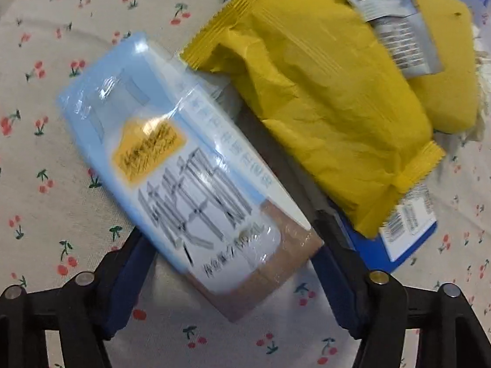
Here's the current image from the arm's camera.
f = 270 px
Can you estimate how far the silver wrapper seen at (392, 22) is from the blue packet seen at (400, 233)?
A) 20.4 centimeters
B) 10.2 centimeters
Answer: B
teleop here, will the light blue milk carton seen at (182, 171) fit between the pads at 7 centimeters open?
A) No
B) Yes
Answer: B
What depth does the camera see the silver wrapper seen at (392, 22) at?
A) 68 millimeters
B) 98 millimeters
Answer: B
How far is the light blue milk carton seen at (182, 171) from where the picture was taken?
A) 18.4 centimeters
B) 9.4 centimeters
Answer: B
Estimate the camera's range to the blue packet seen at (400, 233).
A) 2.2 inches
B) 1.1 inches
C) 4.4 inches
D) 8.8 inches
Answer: C
